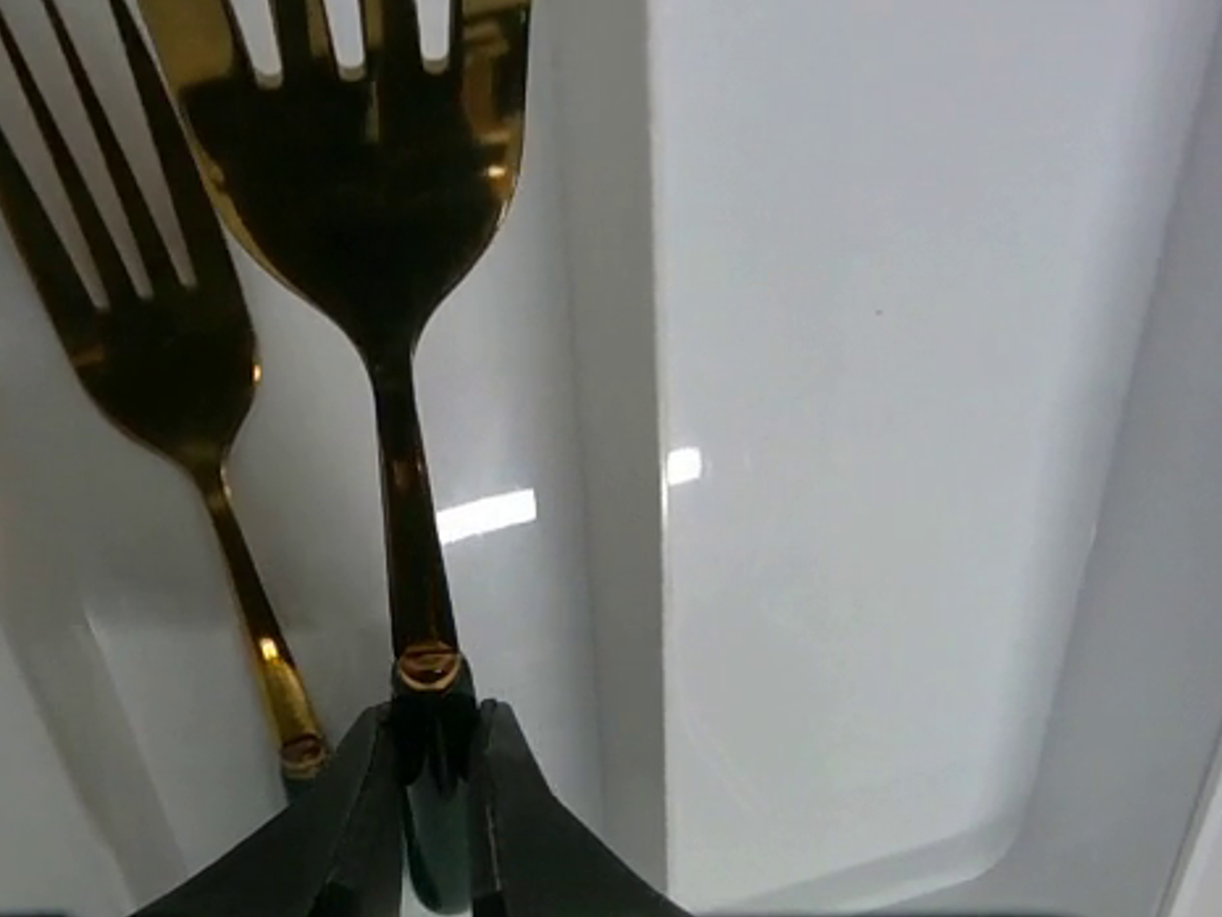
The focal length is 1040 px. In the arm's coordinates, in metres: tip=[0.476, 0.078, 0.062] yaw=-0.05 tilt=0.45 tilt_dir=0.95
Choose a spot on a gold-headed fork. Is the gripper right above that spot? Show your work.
Gold-headed fork: pixel (369, 140)
Spot straight below the gripper: (441, 727)
Gap right in the picture ≈ -0.006 m
Gap up in the picture ≈ 0.079 m
Picture right, in the arm's axes = (cos(yaw), sin(yaw)) = (cos(-0.05), sin(-0.05)) = (0.999, -0.050)
Picture up, in the arm's axes = (-sin(yaw), cos(yaw)) = (0.050, 0.999)
Move = gap right × picture right + gap up × picture up = -0.006 × (0.999, -0.050) + 0.079 × (0.050, 0.999) = (-0.002, 0.079) m
Target = tip + move = (0.476, 0.078) + (-0.002, 0.079) = (0.474, 0.157) m
Distance to move = √((-0.002)² + 0.079²) = 0.079 m
Lined up (within 0.02 m)? 0.079 ≥ 0.02, so no
